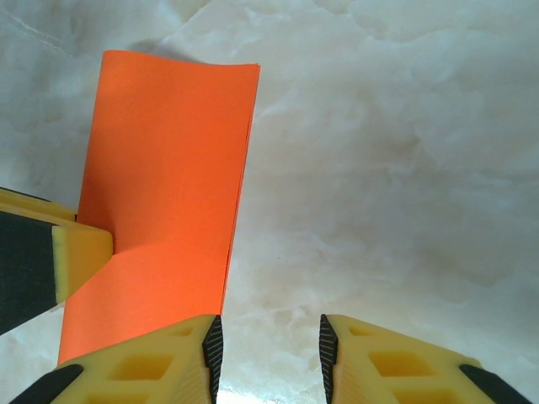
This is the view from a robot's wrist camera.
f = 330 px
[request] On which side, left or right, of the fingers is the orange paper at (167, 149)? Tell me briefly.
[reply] Left.
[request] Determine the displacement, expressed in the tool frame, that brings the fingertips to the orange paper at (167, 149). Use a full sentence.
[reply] Move 0.056 m to the left, 0.022 m up and 0.106 m forward.
